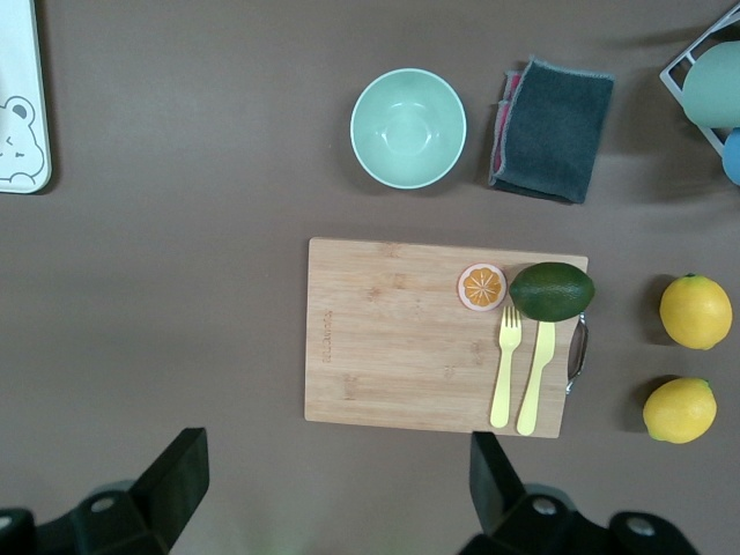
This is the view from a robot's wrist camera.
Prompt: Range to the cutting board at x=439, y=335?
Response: The camera is 0.547 m from the cutting board at x=439, y=335.

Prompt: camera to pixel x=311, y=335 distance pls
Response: About 0.558 m.

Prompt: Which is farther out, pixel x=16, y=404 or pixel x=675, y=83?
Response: Pixel x=16, y=404 is the farther one.

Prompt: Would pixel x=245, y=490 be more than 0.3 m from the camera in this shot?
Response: Yes.

